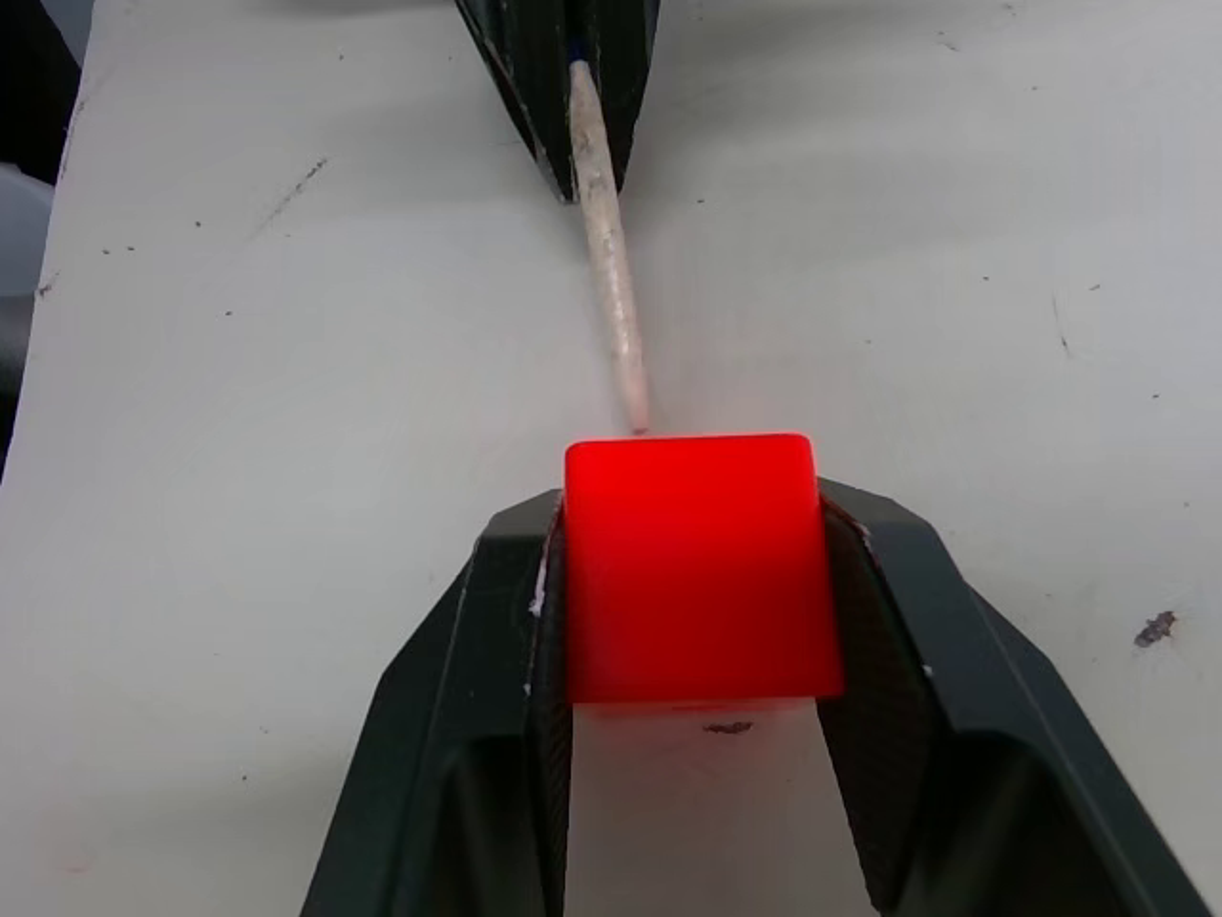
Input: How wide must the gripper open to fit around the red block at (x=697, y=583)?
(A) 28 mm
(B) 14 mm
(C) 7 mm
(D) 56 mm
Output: (A)
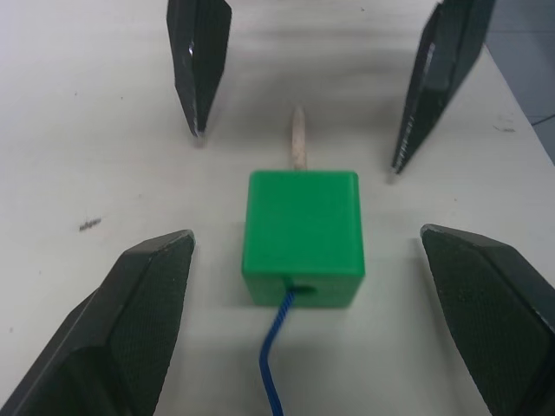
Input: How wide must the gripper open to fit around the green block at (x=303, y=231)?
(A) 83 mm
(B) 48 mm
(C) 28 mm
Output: (C)
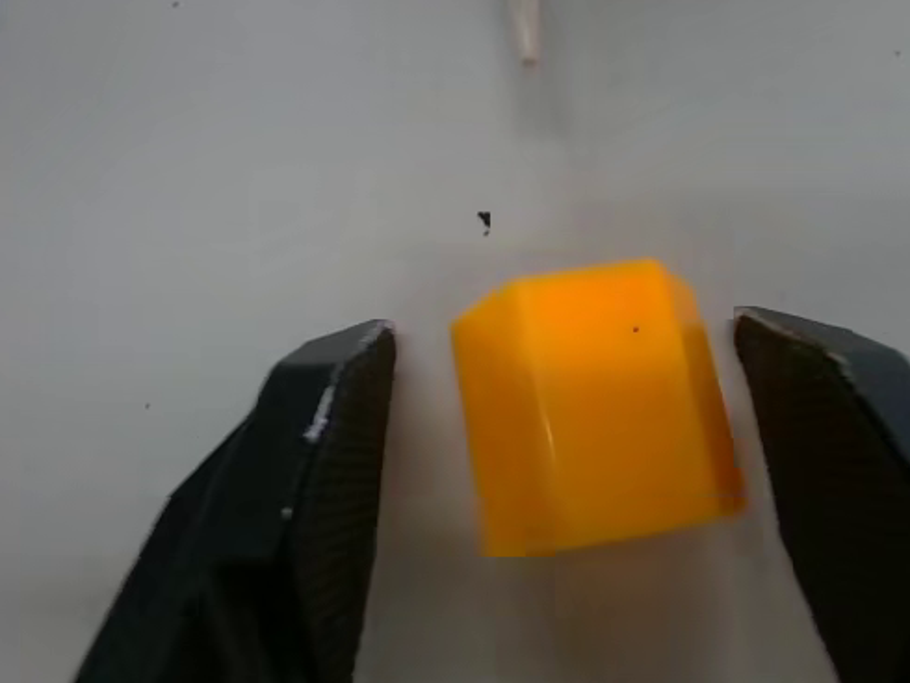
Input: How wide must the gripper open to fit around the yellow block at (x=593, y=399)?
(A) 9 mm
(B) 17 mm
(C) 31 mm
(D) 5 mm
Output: (C)
